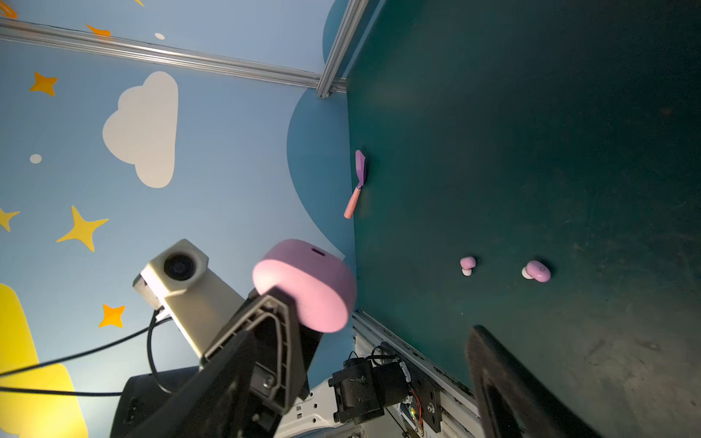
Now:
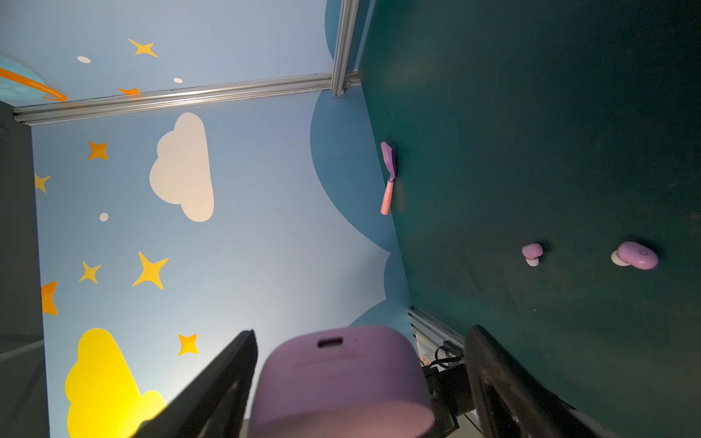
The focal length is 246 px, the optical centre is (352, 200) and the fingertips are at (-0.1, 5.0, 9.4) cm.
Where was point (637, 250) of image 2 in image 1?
[538, 267]
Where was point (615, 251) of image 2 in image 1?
[524, 267]
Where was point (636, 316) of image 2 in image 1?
[532, 318]
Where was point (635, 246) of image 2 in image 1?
[538, 264]
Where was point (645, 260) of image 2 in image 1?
[542, 275]
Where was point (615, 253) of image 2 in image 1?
[524, 269]
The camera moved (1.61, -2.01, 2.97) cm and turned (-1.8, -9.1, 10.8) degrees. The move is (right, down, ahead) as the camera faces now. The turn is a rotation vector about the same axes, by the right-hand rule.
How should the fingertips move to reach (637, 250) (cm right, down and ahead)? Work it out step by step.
Same point in image 1: (538, 267)
Lens distortion: small, but non-square pixels can throw off triangulation
Estimated depth ≈ 18.9 cm
Right of the camera = (x - centre x) * depth / focal length = (637 - 352) * 18.9 / 246 = 21.9 cm
Down from the camera = (y - centre y) * depth / focal length = (250 - 200) * 18.9 / 246 = 3.8 cm
Offset = (right, down, depth) - fingertips = (21.9, 3.8, 18.9) - (-0.1, 5.0, 9.4) = (22.0, -1.2, 9.5) cm
Between the fingers? no
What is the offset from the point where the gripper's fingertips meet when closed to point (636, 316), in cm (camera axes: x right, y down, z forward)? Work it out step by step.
Same point in image 1: (532, 318)
Lens distortion: small, but non-square pixels can throw off triangulation
Estimated depth ≈ 20.6 cm
Right of the camera ≈ 23.7 cm
Down from the camera ≈ 9.2 cm
Offset = (right, down, depth) - fingertips = (23.7, 9.2, 20.6) - (-0.1, 5.0, 9.4) = (23.8, 4.2, 11.2) cm
Between the fingers? no
